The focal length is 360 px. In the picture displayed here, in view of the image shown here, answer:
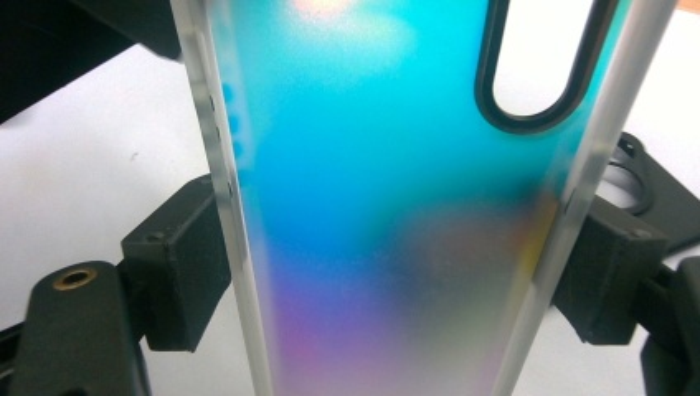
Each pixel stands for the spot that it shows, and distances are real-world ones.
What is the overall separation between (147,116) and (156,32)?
26.5cm

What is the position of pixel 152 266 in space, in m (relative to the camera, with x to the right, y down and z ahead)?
(-0.037, 0.013, 0.067)

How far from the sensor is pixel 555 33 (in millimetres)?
284

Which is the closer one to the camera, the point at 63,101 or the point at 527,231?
the point at 527,231

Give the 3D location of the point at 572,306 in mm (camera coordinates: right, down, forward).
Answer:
(51, 25, 81)

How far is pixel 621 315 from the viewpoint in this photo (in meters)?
0.074

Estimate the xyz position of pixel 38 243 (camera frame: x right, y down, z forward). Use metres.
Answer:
(-0.224, 0.033, 0.257)

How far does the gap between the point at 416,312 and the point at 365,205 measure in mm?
31

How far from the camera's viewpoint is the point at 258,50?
0.060 m

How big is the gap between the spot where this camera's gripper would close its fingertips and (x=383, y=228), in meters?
0.038

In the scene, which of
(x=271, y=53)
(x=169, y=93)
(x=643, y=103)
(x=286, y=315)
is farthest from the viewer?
(x=169, y=93)

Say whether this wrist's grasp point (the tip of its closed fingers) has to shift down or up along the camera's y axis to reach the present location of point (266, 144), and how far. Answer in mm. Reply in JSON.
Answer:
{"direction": "up", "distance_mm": 17}

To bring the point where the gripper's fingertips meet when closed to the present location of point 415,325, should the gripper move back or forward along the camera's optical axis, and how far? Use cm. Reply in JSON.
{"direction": "back", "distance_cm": 2.6}

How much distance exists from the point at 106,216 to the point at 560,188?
0.950ft

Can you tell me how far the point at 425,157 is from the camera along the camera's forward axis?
0.067 m

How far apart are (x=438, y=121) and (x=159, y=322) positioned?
0.066 m

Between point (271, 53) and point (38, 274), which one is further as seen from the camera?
point (38, 274)

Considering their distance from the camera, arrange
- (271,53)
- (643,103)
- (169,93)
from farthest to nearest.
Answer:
(169,93) > (643,103) > (271,53)

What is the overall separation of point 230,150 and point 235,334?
158 millimetres

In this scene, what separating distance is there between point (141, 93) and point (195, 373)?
0.860 feet

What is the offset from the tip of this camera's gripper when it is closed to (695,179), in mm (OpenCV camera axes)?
(184, -17, 86)

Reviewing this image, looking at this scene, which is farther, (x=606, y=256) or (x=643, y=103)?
(x=643, y=103)

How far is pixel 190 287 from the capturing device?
0.073 meters

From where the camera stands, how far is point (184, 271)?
70mm

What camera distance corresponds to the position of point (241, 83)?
2.51 inches

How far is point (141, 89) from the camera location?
0.334 m

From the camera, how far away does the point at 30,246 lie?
257 mm
